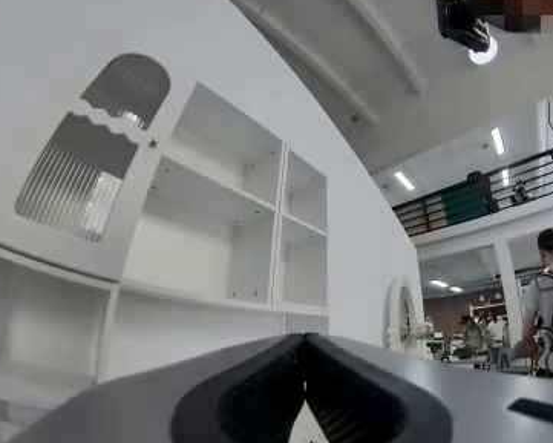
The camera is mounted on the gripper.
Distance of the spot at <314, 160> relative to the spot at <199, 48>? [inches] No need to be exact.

about 38 in

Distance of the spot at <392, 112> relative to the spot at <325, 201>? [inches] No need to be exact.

about 217 in

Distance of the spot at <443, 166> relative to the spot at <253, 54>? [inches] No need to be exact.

about 225 in

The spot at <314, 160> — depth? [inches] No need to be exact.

about 59 in

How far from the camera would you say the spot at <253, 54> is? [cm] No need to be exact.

about 139 cm

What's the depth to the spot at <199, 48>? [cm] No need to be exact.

about 106 cm

